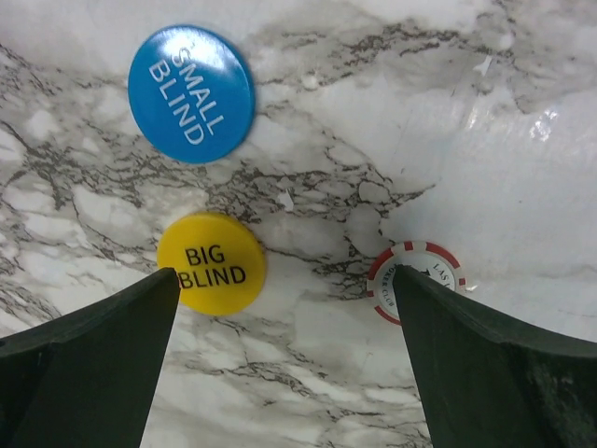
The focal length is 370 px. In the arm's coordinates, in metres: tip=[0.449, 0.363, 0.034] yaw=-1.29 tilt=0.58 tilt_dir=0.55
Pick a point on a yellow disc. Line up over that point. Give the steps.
Yellow disc: pixel (211, 262)
Spot straight below the gripper: (292, 261)
Error right in the image ≈ -0.035 m
Error up in the image ≈ 0.000 m
Image right, in the arm's axes = (cos(yaw), sin(yaw)) = (cos(-1.29), sin(-1.29)) = (0.277, -0.961)
Image up, in the arm's axes = (-sin(yaw), cos(yaw)) = (0.961, 0.277)
Move = error right · image right + error up · image up = -0.035 · (0.277, -0.961) + 0.000 · (0.961, 0.277) = (-0.010, 0.034) m
Target = tip + move = (0.449, 0.363) + (-0.010, 0.034) = (0.439, 0.397) m
Length of the move = √((-0.010)² + 0.034²) = 0.035 m
Lined up already (within 0.02 m)? 0.035 ≥ 0.02, so no
